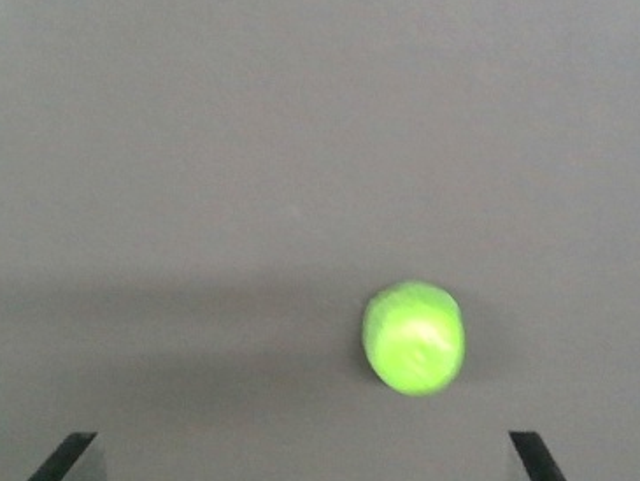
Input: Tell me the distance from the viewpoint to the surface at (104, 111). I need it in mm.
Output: 501 mm from the camera.
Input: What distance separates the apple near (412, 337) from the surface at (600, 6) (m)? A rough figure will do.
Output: ~0.27 m
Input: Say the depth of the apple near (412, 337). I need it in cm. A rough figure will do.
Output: Roughly 46 cm.
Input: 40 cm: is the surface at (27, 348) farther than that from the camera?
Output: yes
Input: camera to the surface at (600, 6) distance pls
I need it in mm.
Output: About 471 mm from the camera.
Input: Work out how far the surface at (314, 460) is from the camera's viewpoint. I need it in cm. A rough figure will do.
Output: Somewhere near 56 cm.
